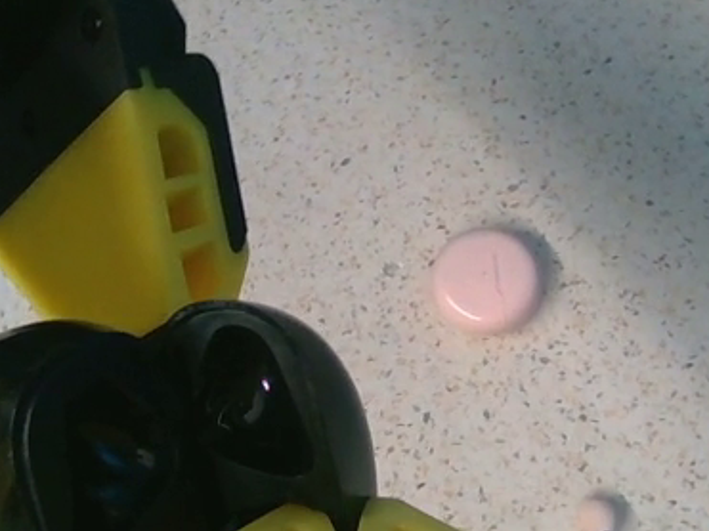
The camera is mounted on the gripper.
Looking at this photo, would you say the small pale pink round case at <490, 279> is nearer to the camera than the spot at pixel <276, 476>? Nope.
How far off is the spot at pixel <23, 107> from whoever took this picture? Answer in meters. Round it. 0.14 m.
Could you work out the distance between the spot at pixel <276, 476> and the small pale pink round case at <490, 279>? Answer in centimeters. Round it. 26 cm.
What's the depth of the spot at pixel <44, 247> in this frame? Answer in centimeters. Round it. 15 cm.
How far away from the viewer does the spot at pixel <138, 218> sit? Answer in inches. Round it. 5 in.
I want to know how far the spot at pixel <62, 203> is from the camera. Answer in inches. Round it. 6 in.
